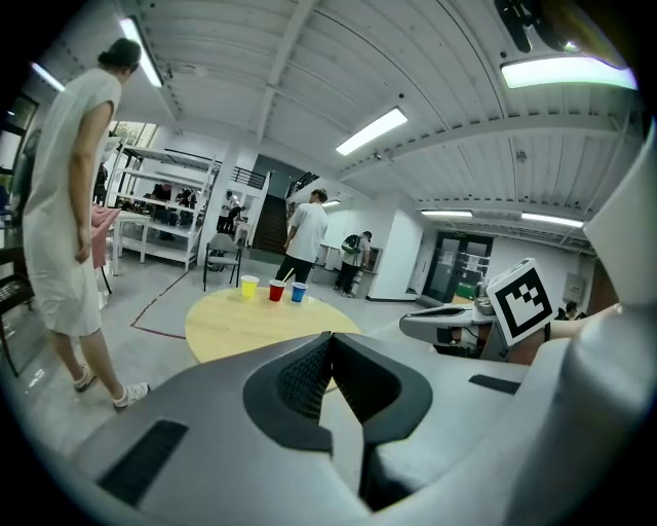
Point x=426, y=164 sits 90.6 in from the camera.
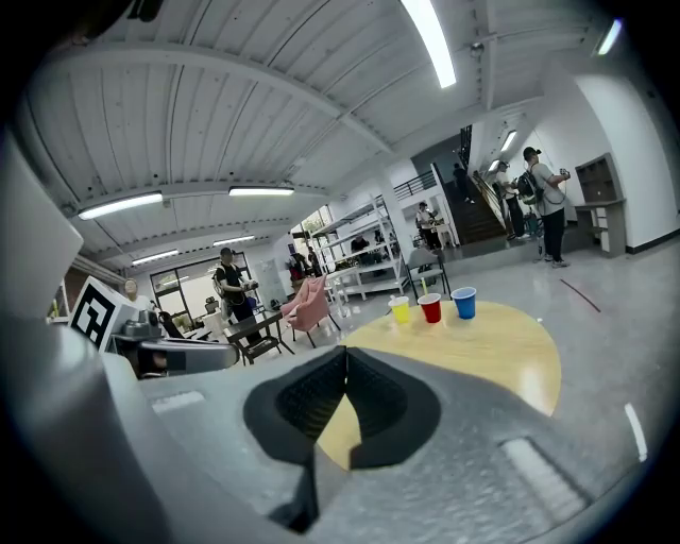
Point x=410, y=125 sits 89.4 in from the camera.
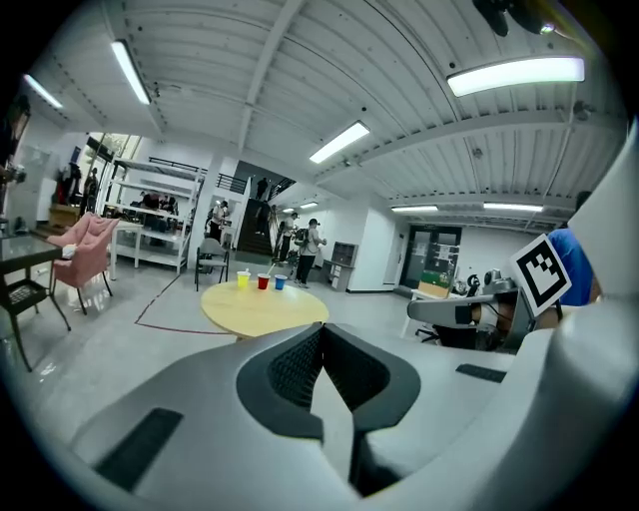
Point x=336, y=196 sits 175.0 in from the camera.
